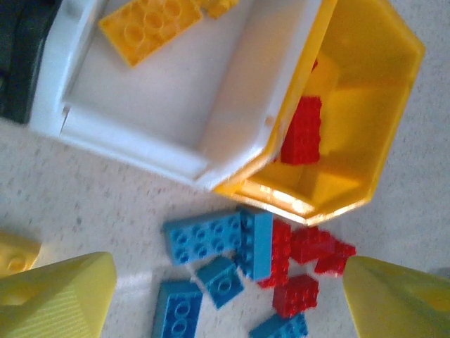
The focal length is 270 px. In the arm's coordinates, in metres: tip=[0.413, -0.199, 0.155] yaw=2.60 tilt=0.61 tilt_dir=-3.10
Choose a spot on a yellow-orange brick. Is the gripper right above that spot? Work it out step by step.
Yellow-orange brick: at (150, 25)
Where the gripper would land: (139, 188)
Offset right in the picture: about 0.006 m
Offset up in the picture: about 0.114 m
Picture right, in the arm's axes = (cos(yaw), sin(yaw)) = (cos(2.60), sin(2.60)) = (-0.857, 0.516)
Picture up, in the arm's axes = (-sin(yaw), cos(yaw)) = (-0.516, -0.857)
Move = offset right * picture right + offset up * picture up = 0.006 * (-0.857, 0.516) + 0.114 * (-0.516, -0.857) = (-0.064, -0.095) m
New position = tip + move = (0.413, -0.199) + (-0.064, -0.095) = (0.349, -0.294) m
Distance to move = sqrt((-0.064)^2 + (-0.095)^2) = 0.115 m
Lined up (within 0.02 m)? 0.115 >= 0.02, so no
